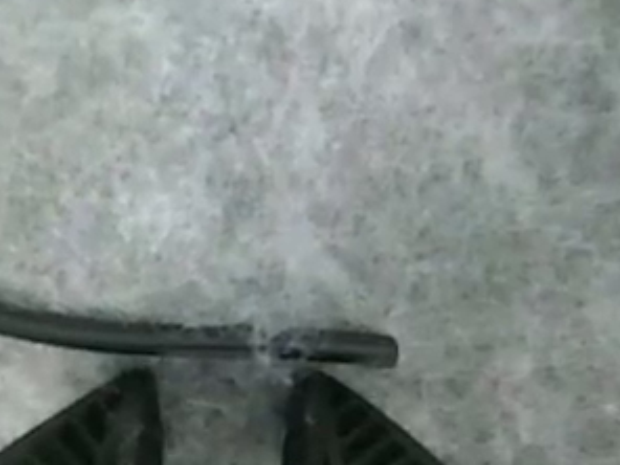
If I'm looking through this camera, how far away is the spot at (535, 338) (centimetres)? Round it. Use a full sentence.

Relative to the camera, the spot at (535, 338) sits at a depth of 14 cm.

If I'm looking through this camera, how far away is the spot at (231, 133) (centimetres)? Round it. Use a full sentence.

Relative to the camera, the spot at (231, 133) sits at a depth of 12 cm.

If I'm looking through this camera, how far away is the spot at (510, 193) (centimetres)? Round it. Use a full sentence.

Relative to the camera, the spot at (510, 193) sits at a depth of 13 cm.

